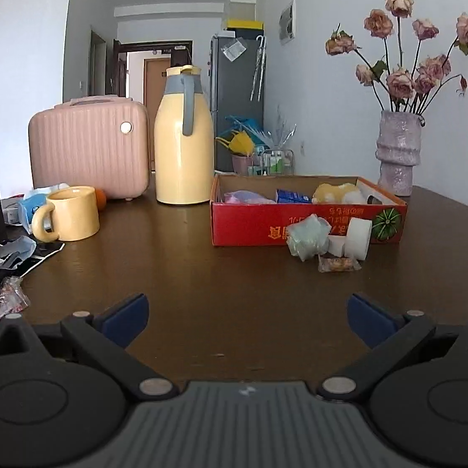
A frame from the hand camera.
Input: Is the red cardboard box at 235,223 down or up from the cream thermos jug as it appears in the image?
A) up
B) down
Output: B
Input: In the robot's view, is the cream thermos jug narrower than 24 centimeters?
A) No
B) Yes
Output: B
